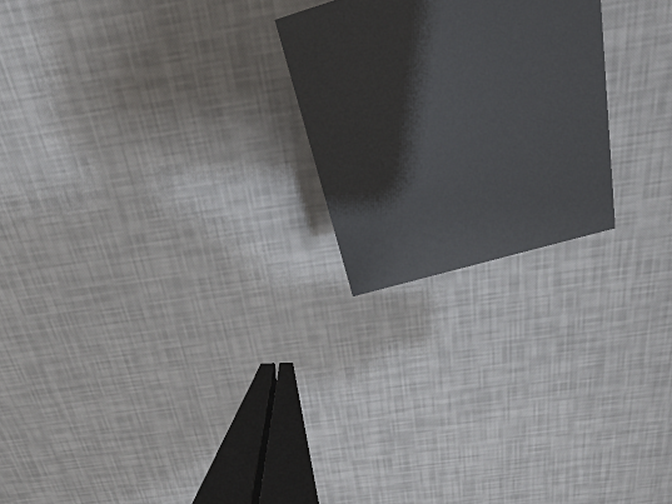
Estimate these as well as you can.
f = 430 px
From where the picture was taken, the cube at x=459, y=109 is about 8.2 centimetres away.
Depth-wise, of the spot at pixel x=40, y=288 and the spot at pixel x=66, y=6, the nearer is the spot at pixel x=66, y=6.
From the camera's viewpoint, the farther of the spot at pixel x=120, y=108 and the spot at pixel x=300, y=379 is the spot at pixel x=300, y=379.
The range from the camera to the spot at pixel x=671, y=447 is 18.0 centimetres.
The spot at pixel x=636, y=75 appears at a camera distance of 13.5 centimetres.
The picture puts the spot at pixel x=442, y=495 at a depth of 18.4 centimetres.
